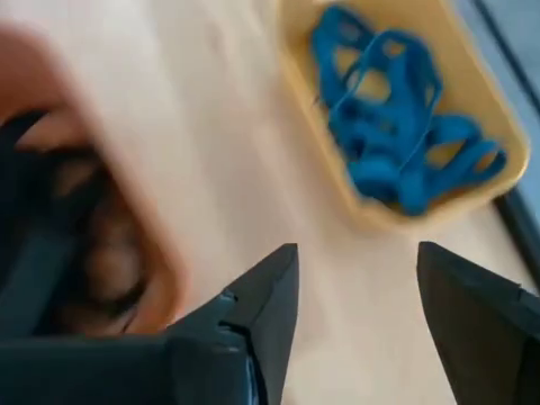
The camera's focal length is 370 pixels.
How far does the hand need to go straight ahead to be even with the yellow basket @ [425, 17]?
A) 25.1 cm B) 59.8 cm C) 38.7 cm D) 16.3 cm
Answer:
A) 25.1 cm
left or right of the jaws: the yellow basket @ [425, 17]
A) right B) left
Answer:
A) right
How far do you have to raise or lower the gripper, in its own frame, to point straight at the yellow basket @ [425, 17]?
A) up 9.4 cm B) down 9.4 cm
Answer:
A) up 9.4 cm
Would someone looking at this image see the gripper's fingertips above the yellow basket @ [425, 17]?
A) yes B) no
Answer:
B) no
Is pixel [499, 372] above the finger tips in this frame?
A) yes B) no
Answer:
B) no
